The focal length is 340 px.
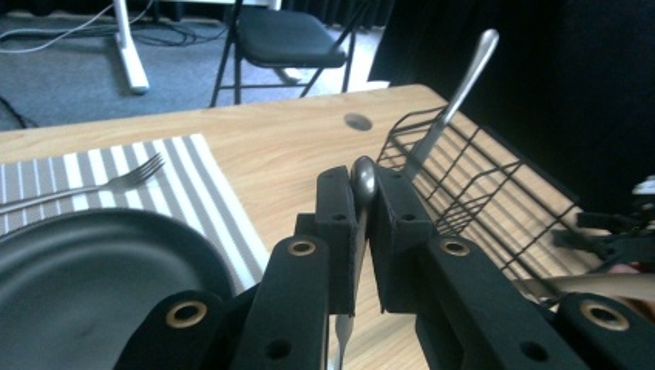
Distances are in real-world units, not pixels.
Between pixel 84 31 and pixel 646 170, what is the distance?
2.381 meters

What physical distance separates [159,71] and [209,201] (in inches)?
57.56

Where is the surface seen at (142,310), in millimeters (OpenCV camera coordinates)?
(-150, 104, 273)

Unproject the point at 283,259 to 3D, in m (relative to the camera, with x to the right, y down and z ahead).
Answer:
(-0.009, 0.015, 0.068)

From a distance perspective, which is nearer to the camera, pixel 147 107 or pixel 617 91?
pixel 617 91

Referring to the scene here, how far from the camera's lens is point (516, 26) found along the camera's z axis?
4.141 feet

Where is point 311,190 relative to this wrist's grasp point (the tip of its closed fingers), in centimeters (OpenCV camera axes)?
(-2.9, 0.1, 30.9)

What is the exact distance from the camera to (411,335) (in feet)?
1.048

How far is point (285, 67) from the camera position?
1.072m

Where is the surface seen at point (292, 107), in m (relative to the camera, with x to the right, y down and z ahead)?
(-0.054, -0.125, 0.542)

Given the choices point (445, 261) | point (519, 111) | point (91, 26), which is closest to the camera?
point (445, 261)

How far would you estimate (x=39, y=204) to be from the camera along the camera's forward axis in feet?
1.055

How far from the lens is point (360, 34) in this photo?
2433 mm

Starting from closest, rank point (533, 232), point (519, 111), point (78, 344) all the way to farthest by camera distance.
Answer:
point (78, 344) → point (533, 232) → point (519, 111)

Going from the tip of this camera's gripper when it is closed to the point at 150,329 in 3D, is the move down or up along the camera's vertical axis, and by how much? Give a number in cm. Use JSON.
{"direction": "down", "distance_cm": 1.6}

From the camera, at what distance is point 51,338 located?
24.7cm

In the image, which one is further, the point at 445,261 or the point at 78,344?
the point at 78,344

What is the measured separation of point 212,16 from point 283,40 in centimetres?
123.6

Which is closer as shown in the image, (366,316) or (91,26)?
(366,316)

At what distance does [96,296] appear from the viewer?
0.271 metres

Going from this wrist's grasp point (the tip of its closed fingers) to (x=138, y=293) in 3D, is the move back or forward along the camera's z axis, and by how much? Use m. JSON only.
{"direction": "forward", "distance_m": 0.168}

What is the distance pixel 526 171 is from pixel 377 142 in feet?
0.905

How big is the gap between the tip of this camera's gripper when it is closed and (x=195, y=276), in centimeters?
23.3

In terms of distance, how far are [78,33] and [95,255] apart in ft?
6.064

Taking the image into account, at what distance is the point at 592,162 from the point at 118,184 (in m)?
1.414

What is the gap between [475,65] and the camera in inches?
13.88

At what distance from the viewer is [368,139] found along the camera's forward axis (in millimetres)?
531
